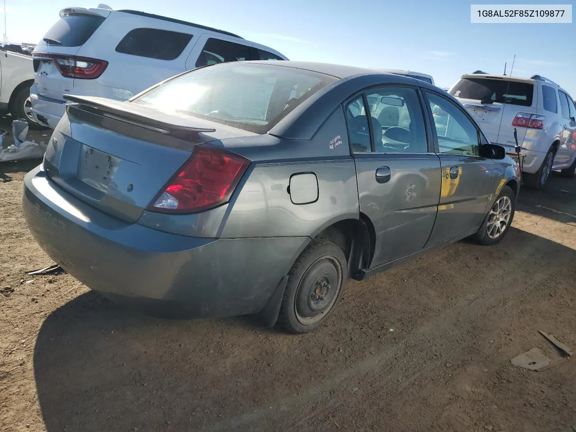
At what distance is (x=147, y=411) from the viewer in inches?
84.7

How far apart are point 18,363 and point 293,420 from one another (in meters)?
1.43

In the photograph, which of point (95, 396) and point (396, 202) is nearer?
point (95, 396)

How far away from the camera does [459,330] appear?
10.4 ft

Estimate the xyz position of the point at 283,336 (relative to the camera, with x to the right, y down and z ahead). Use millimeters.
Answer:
(-27, 750, 2893)

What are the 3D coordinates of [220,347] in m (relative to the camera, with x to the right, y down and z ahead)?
(-0.39, 0.77, 2.71)

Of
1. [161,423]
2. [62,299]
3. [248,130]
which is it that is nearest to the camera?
[161,423]

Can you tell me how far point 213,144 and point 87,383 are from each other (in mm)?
1332

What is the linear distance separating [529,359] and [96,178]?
2.81 m

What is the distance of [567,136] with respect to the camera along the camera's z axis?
8.34 meters

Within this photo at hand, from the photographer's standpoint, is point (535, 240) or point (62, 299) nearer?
point (62, 299)

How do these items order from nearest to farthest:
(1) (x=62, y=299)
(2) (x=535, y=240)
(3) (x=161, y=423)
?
(3) (x=161, y=423), (1) (x=62, y=299), (2) (x=535, y=240)

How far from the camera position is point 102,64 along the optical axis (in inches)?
230

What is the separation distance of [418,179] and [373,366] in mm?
1324

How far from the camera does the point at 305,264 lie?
265 centimetres

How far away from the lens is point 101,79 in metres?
5.84

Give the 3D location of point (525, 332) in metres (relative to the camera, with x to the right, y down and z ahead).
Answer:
(1.66, 0.81, 3.25)

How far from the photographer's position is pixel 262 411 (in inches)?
88.4

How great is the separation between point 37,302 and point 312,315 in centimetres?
174

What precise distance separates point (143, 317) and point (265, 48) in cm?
575

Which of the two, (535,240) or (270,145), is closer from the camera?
(270,145)

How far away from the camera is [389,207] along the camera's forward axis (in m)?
3.03

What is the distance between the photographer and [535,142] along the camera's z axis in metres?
7.25
